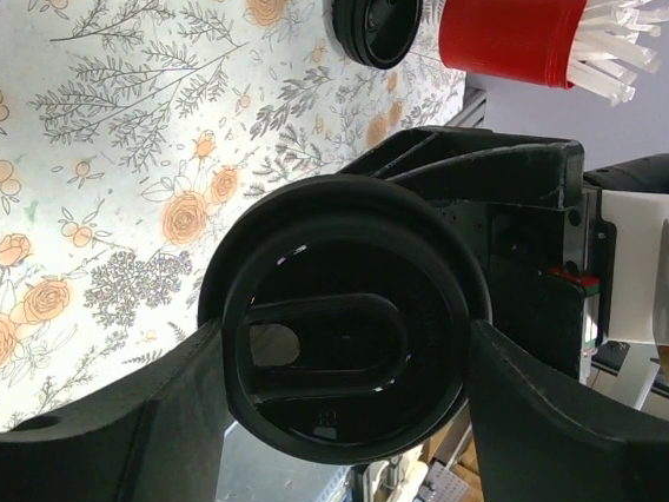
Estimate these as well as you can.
Input: From the camera's point of view, which is nearer: point (608, 84) or point (479, 355)?
Output: Between point (608, 84) and point (479, 355), the lens is nearest to point (479, 355).
Input: Give the 3D distance separating point (509, 63) and point (608, 84).
Output: The 3D distance between point (509, 63) and point (608, 84) comes to 0.120 m.
Input: I want to know how far point (472, 397) is from the camera.
Output: Point (472, 397) sits 0.129 m from the camera.
Input: Distance of point (298, 99) relative to point (442, 84)?
Output: The actual distance between point (442, 84) and point (298, 99) is close to 0.292 m.
Input: i need the depth for point (442, 84)
Output: From where the picture was taken, point (442, 84) is about 0.655 m away.
